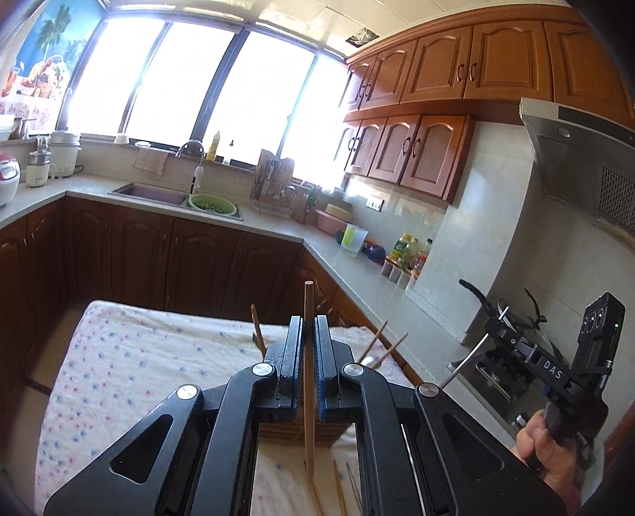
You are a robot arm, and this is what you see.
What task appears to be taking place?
Someone seems to be using hand-held grippers to move wooden sticks into or out of a container on the table.

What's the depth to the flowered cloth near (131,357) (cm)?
34.4

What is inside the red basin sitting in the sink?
The basin in the sink is green.

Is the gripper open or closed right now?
The gripper is closed around an upright wooden stick.

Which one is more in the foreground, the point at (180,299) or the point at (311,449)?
point at (311,449)

